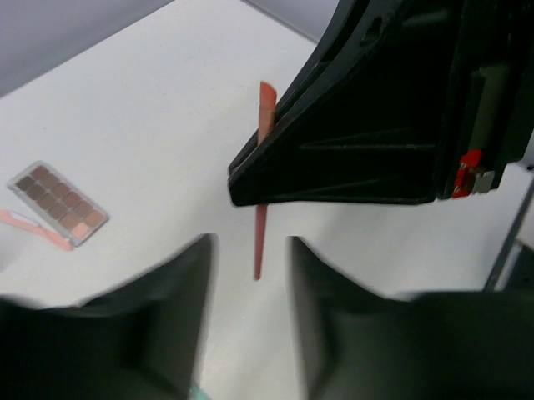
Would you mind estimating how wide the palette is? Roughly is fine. 53 millimetres
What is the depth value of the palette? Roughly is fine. 404 millimetres
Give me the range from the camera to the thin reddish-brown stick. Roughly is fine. 128 millimetres
